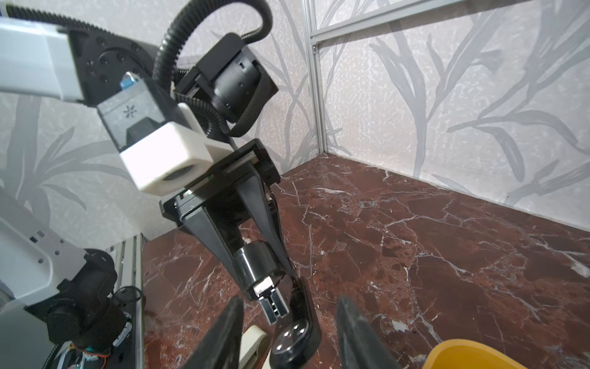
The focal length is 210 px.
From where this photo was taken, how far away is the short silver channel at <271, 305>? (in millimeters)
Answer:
Approx. 135 mm
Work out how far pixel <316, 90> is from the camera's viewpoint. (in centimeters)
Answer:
Approx. 80.9 cm
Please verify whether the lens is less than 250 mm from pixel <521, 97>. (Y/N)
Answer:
N
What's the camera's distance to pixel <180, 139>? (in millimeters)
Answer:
Approx. 99 mm
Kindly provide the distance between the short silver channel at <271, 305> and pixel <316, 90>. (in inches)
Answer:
Approx. 31.6 in
